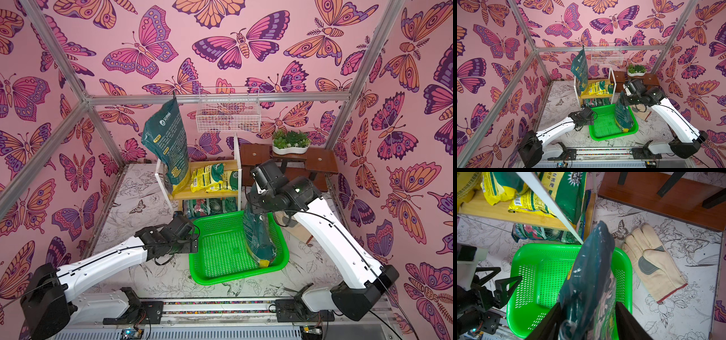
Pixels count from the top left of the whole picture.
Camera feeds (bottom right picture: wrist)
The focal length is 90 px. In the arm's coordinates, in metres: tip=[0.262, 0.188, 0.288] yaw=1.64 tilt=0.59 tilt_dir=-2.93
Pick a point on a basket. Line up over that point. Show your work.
Basket: pixel (522, 250)
Where the gripper would land: (589, 308)
Error right in the picture: about -0.238 m
Error up in the picture: about 0.087 m
Picture right, in the arm's axes = (cos(yaw), sin(yaw)) = (cos(1.64), sin(1.64)) = (-0.069, 0.998)
Picture up, in the arm's axes = (-sin(yaw), cos(yaw)) = (-0.998, -0.069)
Move = error right * picture right + error up * picture up = -0.238 * (-0.069, 0.998) + 0.087 * (-0.998, -0.069) = (-0.070, -0.244) m
New position = tip + move = (0.262, 0.188) + (-0.070, -0.244) = (0.192, -0.056) m
Length of the move = sqrt((-0.070)^2 + (-0.244)^2) = 0.254 m
Lined up before the move (within 0.02 m)? 0.254 >= 0.02, so no
